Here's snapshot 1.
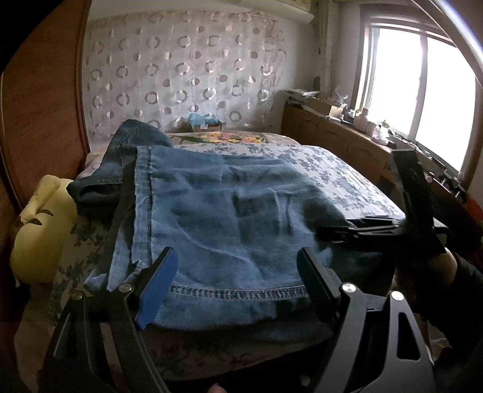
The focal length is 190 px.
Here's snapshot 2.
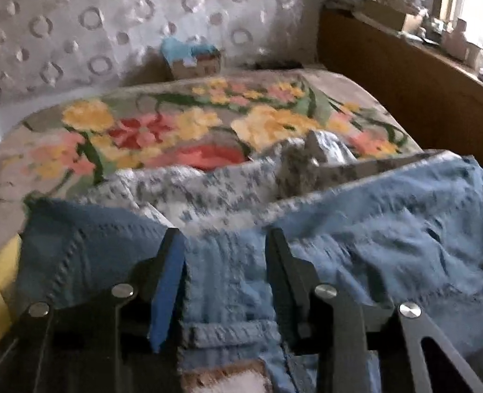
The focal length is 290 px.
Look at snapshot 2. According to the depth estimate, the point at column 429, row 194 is 12.7 in from the camera.
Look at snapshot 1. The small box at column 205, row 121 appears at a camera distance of 71.9 in.
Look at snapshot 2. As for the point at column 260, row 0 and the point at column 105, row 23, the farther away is the point at column 260, row 0.
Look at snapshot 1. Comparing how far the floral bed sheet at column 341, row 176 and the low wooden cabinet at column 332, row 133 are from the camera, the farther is the low wooden cabinet.
